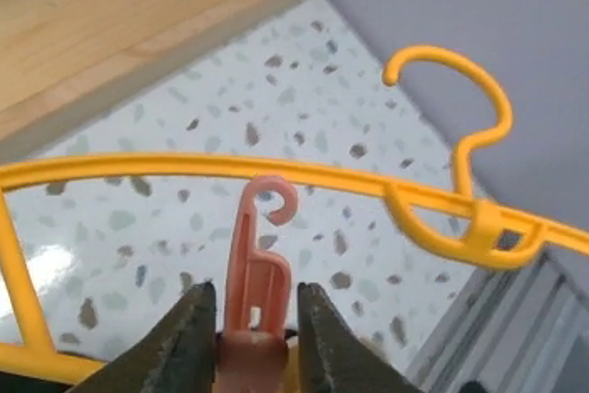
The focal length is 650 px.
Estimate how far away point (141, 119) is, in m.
0.51
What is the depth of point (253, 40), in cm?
60.9
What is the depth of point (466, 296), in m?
0.62
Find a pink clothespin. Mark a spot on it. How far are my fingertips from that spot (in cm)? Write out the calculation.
Where the fingertips would meet: pixel (259, 295), depth ~ 14.8 cm
Pink clothespin: pixel (253, 350), depth ~ 14.9 cm
Ahead = object depth - fingertip depth = 14.9 - 14.8 = 0.1 cm
Right of the fingertips ~ -0.1 cm
Down from the fingertips ~ 1.3 cm
Total distance = sqrt(ahead**2 + right**2 + down**2) = sqrt(0.1**2 + (-0.1)**2 + 1.3**2) = 1.3 cm
